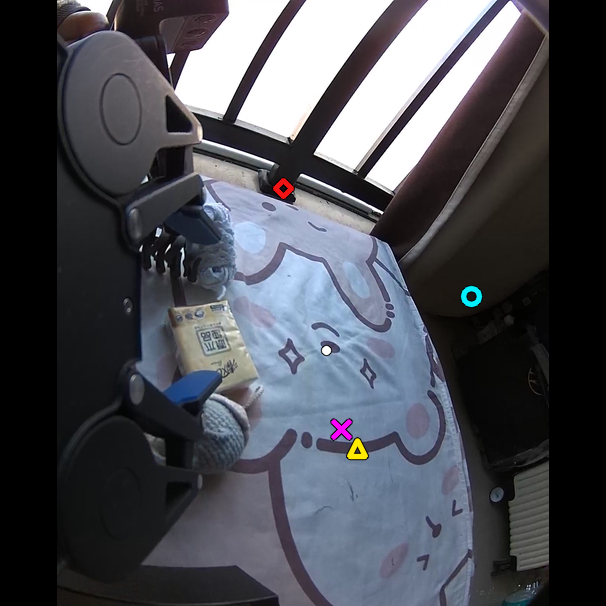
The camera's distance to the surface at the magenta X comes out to 24.9 centimetres.
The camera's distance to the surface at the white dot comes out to 29.6 centimetres.
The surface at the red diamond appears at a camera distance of 55.6 centimetres.
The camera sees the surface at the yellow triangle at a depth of 24.5 centimetres.
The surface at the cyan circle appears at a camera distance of 68.1 centimetres.
